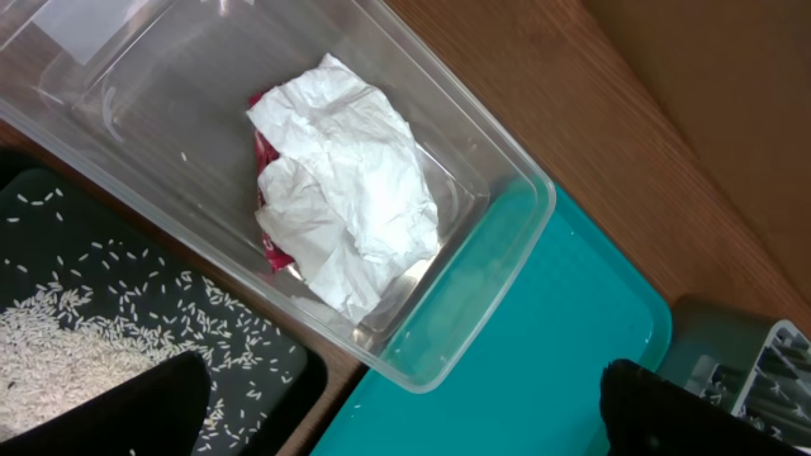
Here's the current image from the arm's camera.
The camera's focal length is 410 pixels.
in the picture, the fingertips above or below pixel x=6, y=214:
below
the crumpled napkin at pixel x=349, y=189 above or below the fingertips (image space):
above
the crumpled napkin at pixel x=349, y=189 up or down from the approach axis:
down
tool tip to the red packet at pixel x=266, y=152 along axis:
21.5 cm
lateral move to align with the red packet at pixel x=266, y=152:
left by 10.0 cm
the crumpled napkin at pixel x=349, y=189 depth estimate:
30.3 cm
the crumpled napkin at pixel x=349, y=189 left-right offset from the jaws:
left by 4.3 cm
